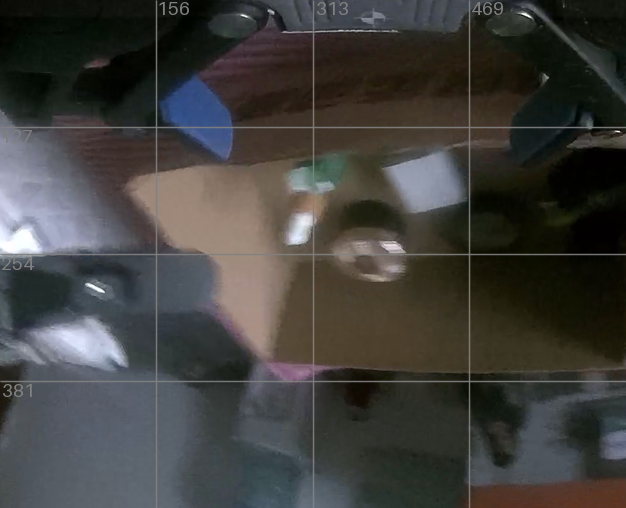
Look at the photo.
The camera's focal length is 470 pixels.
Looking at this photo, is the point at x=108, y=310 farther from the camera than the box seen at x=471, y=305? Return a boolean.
false

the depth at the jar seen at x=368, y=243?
353 millimetres

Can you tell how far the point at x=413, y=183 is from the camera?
313 millimetres

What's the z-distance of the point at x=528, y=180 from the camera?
313 millimetres

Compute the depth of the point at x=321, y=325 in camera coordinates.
403 millimetres

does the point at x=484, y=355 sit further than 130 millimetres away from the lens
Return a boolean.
true

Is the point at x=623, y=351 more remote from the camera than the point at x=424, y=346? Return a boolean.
false

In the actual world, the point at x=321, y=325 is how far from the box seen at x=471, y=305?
129 millimetres

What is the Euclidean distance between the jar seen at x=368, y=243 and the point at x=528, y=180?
129 millimetres

